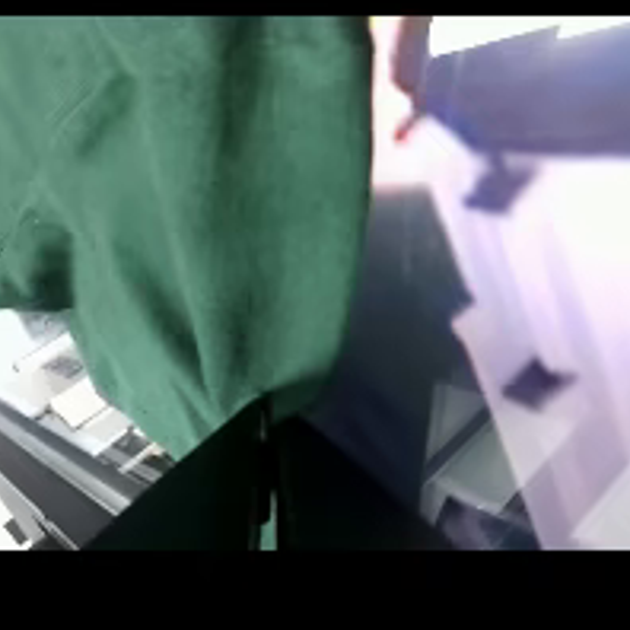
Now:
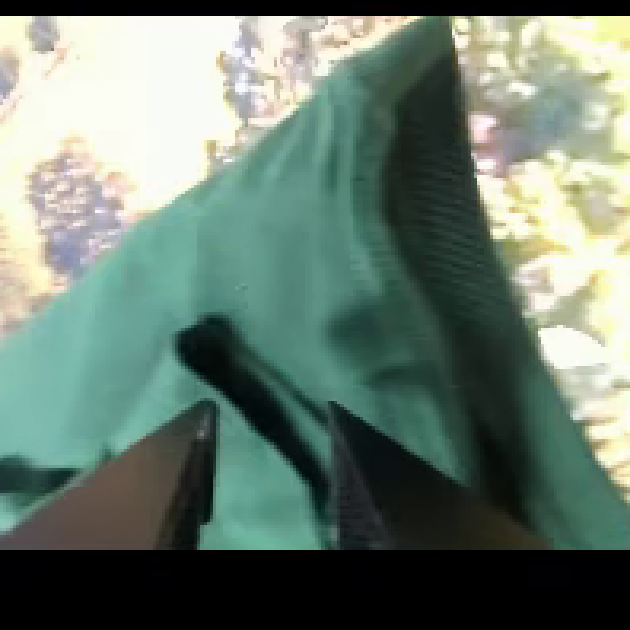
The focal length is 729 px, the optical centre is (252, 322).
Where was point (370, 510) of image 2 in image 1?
on the gripper
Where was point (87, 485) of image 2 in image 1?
on the gripper
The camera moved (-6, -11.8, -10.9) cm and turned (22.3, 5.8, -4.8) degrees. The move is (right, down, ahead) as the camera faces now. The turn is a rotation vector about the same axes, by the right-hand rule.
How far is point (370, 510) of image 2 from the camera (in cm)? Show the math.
Same point in image 1: it moves with the camera, so can't triangulate
Depth ≈ 14.7 cm
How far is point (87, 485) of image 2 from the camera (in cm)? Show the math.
Same point in image 1: it moves with the camera, so can't triangulate
Depth ≈ 13.9 cm
